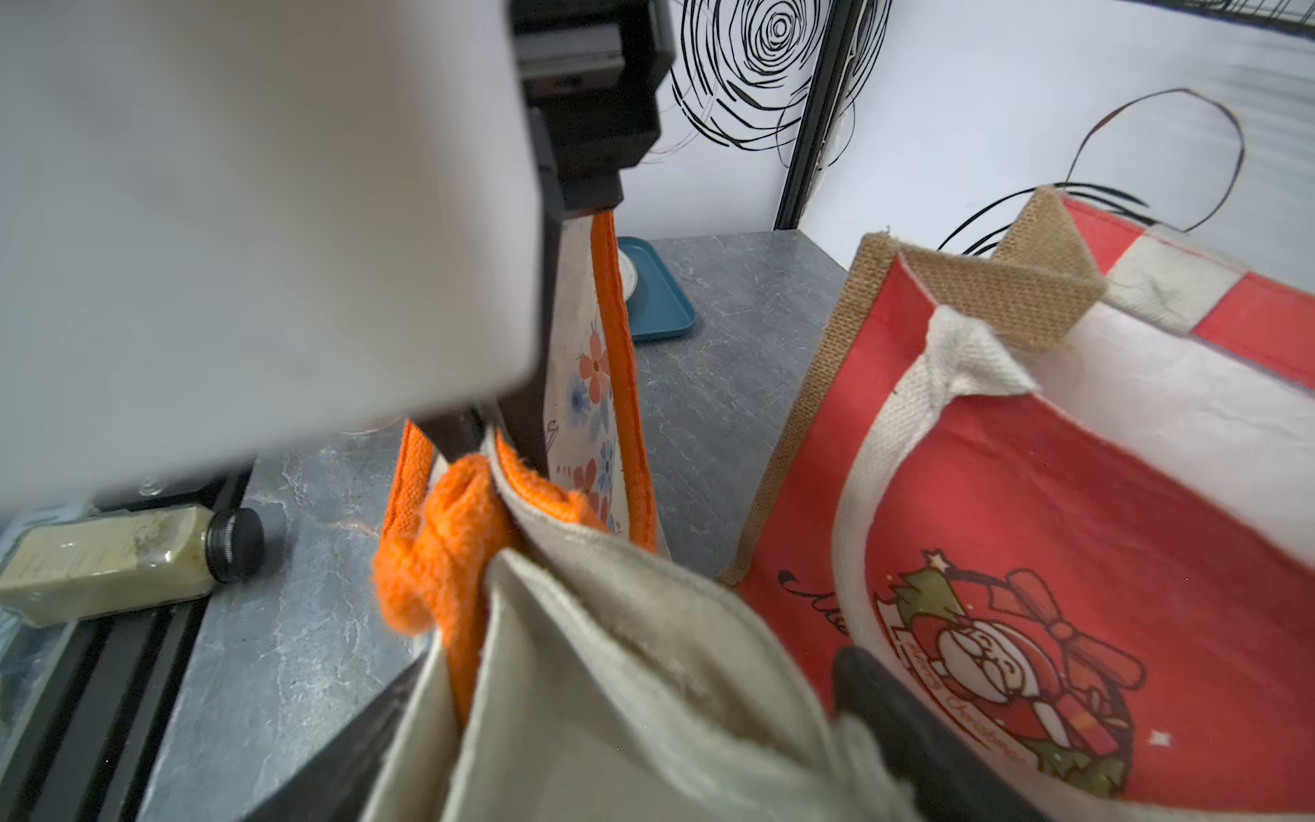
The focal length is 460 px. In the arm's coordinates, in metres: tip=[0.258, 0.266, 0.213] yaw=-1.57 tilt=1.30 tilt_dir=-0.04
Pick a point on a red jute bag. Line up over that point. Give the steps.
Red jute bag: at (1089, 618)
Where the gripper would land: (648, 671)
Offset right in the picture: about 0.163 m
Offset up in the picture: about 0.039 m
Picture right, in the arm's axes = (cos(yaw), sin(yaw)) = (cos(-1.57), sin(-1.57)) = (0.001, -1.000)
Picture up, in the arm's axes = (-sin(yaw), cos(yaw)) = (1.000, 0.001)
Move = offset right * picture right + offset up * picture up = 0.163 * (0.001, -1.000) + 0.039 * (1.000, 0.001) = (0.039, -0.163) m
Goal = tip + move = (0.258, 0.266) + (0.039, -0.163) = (0.297, 0.103) m
Distance to move = sqrt(0.039^2 + (-0.163)^2) = 0.168 m
Lined up to begin with (within 0.02 m)? 0.168 >= 0.02, so no
